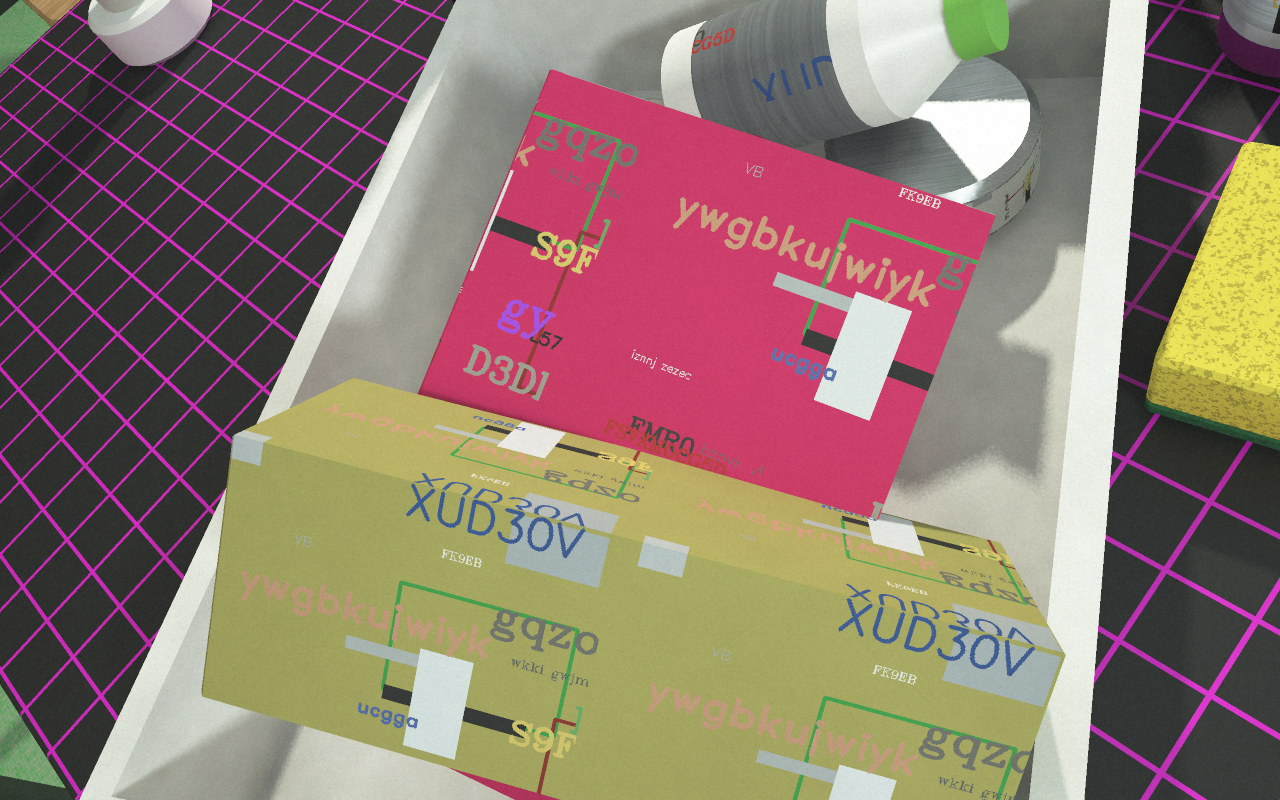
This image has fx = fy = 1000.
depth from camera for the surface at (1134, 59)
343 millimeters.

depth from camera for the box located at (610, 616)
241 millimeters.

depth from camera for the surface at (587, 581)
239 millimeters.

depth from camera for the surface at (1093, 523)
274 millimeters.

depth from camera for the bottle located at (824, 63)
366 millimeters.

